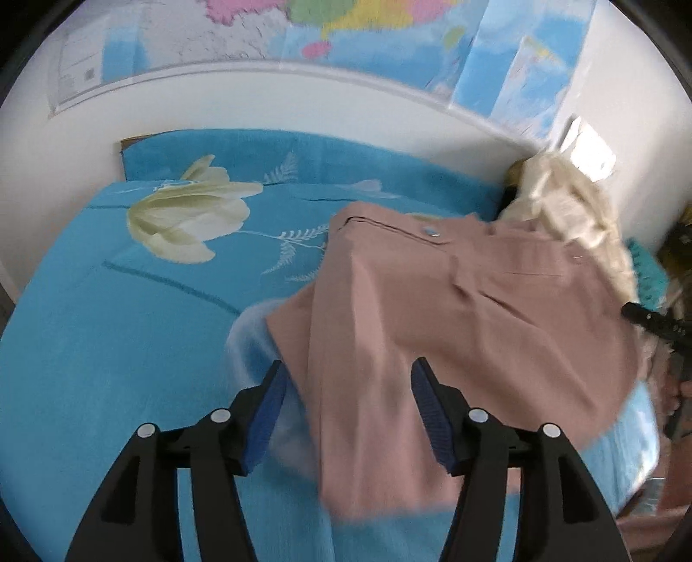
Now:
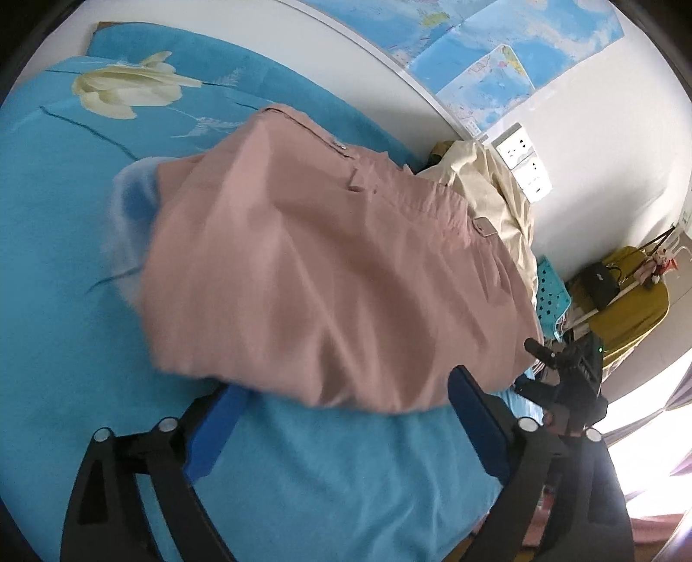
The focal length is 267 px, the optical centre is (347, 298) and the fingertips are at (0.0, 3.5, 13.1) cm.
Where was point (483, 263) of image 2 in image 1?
[584, 298]
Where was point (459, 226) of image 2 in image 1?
[558, 270]
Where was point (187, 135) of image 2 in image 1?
[277, 265]
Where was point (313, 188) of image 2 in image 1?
[424, 307]
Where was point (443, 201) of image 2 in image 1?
[540, 254]
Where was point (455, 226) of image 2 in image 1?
[555, 272]
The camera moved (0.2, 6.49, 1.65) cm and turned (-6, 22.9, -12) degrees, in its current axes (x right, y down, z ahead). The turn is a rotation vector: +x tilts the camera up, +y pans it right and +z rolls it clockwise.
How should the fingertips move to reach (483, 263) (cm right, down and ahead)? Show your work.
In image 1: (584, 298)
Lens distortion: too large to triangulate
Depth by eye ≈ 31.5 cm
Right of the camera ≈ 17.9 cm
Down from the camera ≈ -4.6 cm
From the fingertips = (right, down, depth) - fingertips = (17.9, -4.6, 31.5) - (0.0, 3.5, 13.1) = (17.9, -8.1, 18.4) cm
If I closed now, would that point be between the fingertips? no
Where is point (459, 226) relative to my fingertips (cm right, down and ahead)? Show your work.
In image 1: (558, 270)
Lens distortion: too large to triangulate
Depth by eye ≈ 30.1 cm
Right of the camera ≈ 13.9 cm
Down from the camera ≈ -8.9 cm
From the fingertips = (right, down, depth) - fingertips = (13.9, -8.9, 30.1) - (0.0, 3.5, 13.1) = (13.9, -12.4, 17.0) cm
If I closed now, would that point be between the fingertips? no
